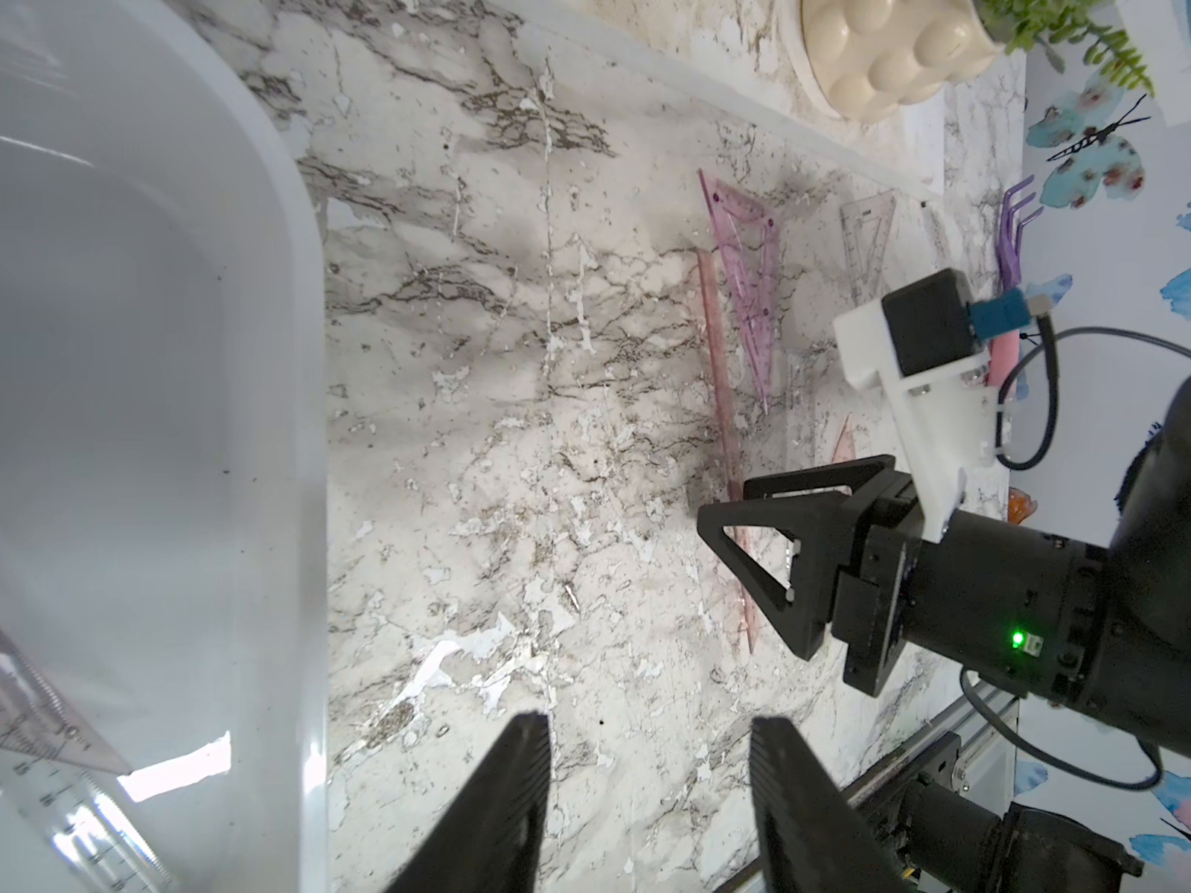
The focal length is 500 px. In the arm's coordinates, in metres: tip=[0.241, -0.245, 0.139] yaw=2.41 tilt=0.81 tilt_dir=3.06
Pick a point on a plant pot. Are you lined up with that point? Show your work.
Plant pot: pixel (877, 53)
Spot straight below the gripper: (435, 593)
Gap right in the image ≈ 0.214 m
Gap up in the image ≈ 0.251 m
Image right, in the arm's axes = (cos(yaw), sin(yaw)) = (cos(2.41), sin(2.41)) = (-0.744, 0.668)
Image up, in the arm's axes = (-sin(yaw), cos(yaw)) = (-0.668, -0.744)
Move = gap right × image right + gap up × image up = 0.214 × (-0.744, 0.668) + 0.251 × (-0.668, -0.744) = (-0.327, -0.044) m
Goal = tip + move = (0.241, -0.245) + (-0.327, -0.044) = (-0.086, -0.289) m
Distance to move = √((-0.327)² + (-0.044)²) = 0.330 m
Lined up (within 0.02 m)? 0.330 ≥ 0.02, so no
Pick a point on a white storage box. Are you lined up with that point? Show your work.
White storage box: pixel (310, 385)
Spot straight below the gripper: (435, 593)
Gap right in the image ≈ -0.046 m
Gap up in the image ≈ 0.065 m
Image right, in the arm's axes = (cos(yaw), sin(yaw)) = (cos(2.41), sin(2.41)) = (-0.744, 0.668)
Image up, in the arm's axes = (-sin(yaw), cos(yaw)) = (-0.668, -0.744)
Move = gap right × image right + gap up × image up = -0.046 × (-0.744, 0.668) + 0.065 × (-0.668, -0.744) = (-0.009, -0.079) m
Goal = tip + move = (0.241, -0.245) + (-0.009, -0.079) = (0.232, -0.324) m
Distance to move = √((-0.009)² + (-0.079)²) = 0.080 m
Lined up (within 0.02 m)? 0.080 ≥ 0.02, so no
